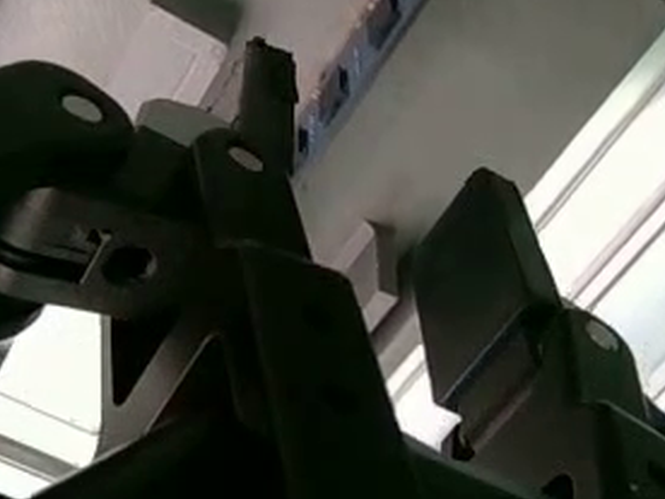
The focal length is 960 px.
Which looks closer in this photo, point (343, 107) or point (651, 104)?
point (343, 107)

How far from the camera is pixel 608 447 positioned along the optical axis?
0.10 metres

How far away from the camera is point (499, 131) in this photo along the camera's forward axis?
0.662ft

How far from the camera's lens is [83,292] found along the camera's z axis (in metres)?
0.10

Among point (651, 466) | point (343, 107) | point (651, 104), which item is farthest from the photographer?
point (651, 104)

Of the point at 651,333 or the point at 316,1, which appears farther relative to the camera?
the point at 651,333

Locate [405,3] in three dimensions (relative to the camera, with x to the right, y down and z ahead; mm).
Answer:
(13, -43, 166)

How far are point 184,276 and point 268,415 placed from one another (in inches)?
1.24

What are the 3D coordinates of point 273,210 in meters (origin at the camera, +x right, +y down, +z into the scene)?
(-0.007, -0.004, 0.110)

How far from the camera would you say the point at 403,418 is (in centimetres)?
25.4

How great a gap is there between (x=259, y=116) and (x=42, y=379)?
0.15 m

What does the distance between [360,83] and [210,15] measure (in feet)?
0.11

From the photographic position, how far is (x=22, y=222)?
0.10m

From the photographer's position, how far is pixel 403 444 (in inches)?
3.20

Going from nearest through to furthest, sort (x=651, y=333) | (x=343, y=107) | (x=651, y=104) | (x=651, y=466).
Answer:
(x=651, y=466) → (x=343, y=107) → (x=651, y=104) → (x=651, y=333)

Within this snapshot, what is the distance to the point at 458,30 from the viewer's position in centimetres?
18.9

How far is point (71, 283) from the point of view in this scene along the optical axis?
10.3cm

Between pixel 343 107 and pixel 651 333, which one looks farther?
pixel 651 333

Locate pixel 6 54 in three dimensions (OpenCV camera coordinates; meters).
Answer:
(-0.067, -0.040, 0.193)

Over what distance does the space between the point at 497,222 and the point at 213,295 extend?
0.06 m

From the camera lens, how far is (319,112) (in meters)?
0.19
